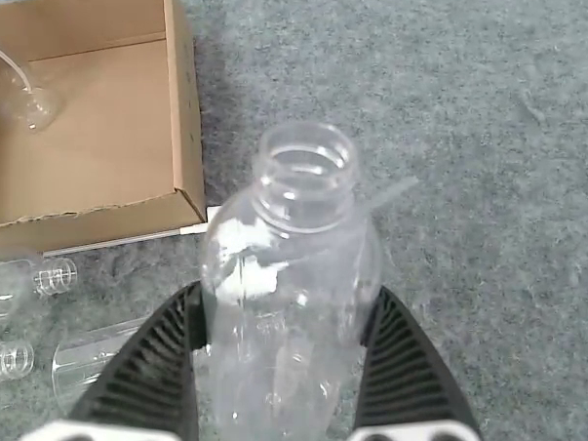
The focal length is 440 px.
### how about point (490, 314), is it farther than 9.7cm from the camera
yes

